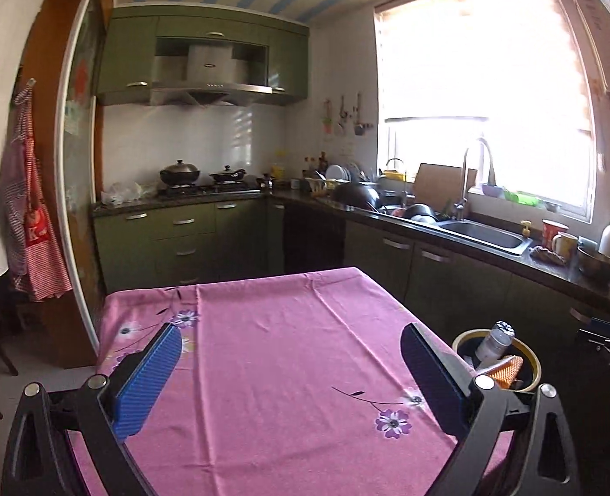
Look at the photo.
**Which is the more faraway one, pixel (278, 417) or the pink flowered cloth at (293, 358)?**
The more distant is the pink flowered cloth at (293, 358).

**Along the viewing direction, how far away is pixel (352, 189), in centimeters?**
Roughly 137.4 centimeters from the viewpoint.

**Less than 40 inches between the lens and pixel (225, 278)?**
Nope.

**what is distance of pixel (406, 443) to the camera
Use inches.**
Maybe 9.3 inches.

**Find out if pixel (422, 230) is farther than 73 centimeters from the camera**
Yep.

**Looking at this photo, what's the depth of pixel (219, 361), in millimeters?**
Looks like 373 millimeters.

